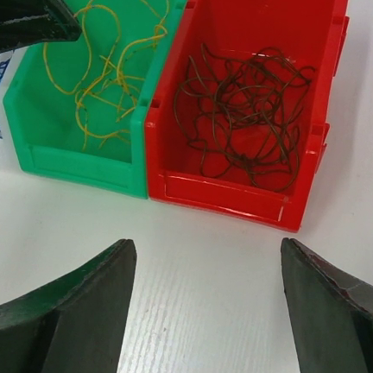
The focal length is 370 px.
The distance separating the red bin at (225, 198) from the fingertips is 128 millimetres.
